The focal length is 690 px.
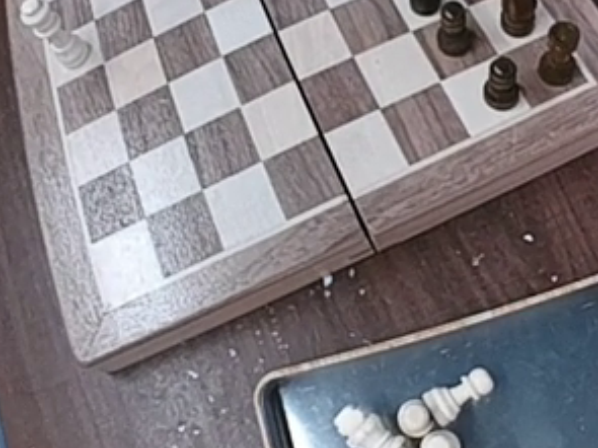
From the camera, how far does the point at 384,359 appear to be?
0.953ft

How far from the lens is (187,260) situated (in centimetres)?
29.9

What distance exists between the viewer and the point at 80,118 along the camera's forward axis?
0.336 metres

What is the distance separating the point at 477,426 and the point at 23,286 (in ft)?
0.765

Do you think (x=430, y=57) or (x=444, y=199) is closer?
(x=444, y=199)

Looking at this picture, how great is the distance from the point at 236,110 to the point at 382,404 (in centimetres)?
14.6

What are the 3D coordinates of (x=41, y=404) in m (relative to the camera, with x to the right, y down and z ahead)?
(-0.129, 0.091, 0.322)

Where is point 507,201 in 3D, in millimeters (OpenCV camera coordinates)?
(93, -9, 299)

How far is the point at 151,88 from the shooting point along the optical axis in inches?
13.05

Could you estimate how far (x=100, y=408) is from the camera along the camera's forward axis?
1.033 ft

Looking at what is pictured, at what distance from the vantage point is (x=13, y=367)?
0.332 metres

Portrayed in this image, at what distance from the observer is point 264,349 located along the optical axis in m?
0.306

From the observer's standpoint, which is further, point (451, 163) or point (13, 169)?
point (13, 169)

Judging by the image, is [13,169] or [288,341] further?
[13,169]

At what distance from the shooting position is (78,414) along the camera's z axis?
31.7 cm

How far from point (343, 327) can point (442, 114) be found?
0.103 m

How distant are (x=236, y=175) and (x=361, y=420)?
118 mm

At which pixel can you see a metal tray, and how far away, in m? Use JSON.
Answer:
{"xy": [576, 430], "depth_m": 0.262}
